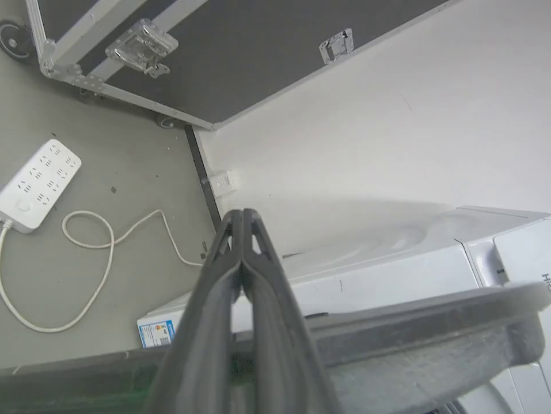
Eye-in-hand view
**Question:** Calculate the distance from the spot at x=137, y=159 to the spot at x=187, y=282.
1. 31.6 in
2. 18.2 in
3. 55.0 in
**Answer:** 2

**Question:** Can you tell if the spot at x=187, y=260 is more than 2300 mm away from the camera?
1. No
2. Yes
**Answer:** 1

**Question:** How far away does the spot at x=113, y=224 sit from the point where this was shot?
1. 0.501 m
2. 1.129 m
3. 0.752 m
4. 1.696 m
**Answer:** 3

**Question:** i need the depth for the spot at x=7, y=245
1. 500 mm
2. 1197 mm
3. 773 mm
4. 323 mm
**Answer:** 1

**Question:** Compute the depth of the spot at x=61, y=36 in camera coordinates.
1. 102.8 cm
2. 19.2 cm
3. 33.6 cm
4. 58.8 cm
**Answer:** 4

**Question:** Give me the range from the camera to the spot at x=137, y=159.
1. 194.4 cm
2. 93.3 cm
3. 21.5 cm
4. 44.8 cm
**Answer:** 2

